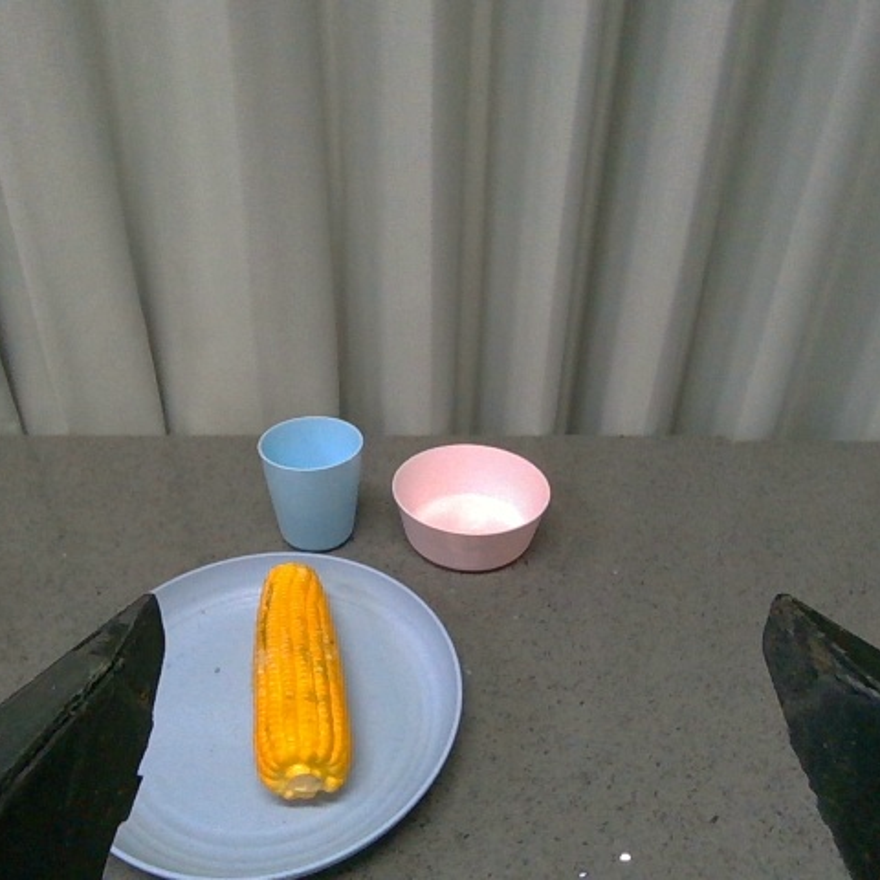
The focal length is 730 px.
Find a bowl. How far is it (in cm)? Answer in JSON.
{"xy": [472, 505], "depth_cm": 60.3}
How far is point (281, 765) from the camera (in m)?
0.354
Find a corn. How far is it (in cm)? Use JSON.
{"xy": [301, 681], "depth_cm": 38.6}
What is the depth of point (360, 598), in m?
0.491
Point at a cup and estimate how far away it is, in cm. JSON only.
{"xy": [310, 481], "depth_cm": 51.8}
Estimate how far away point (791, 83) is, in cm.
57.9
